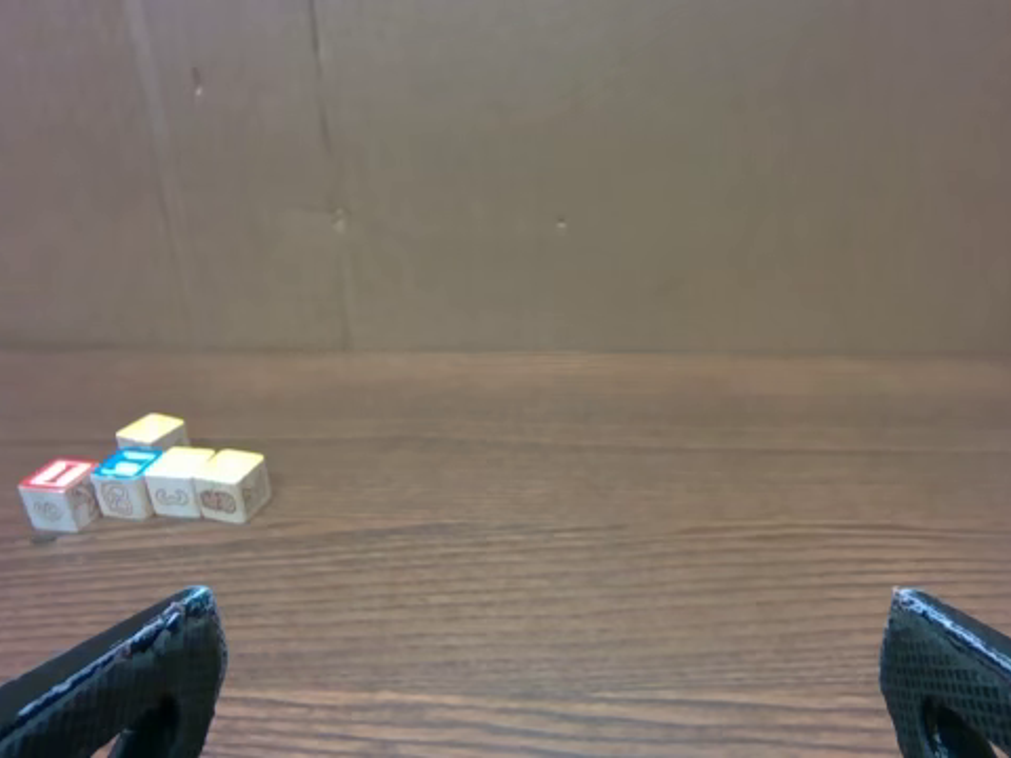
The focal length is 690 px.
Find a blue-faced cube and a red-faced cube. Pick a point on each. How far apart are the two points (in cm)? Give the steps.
Blue-faced cube: pixel (123, 485), depth: about 39.8 cm
Red-faced cube: pixel (60, 495), depth: about 38.5 cm
Offset across the image: about 2.9 cm
Depth offset = 39.8 - 38.5 = 1.3 cm
Distance = sqrt(offset across the image^2 + depth offset^2) = sqrt(2.9^2 + 1.3^2) = 3.2 cm
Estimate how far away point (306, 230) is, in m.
0.59
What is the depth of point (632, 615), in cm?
34.3
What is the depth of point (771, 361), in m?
0.63
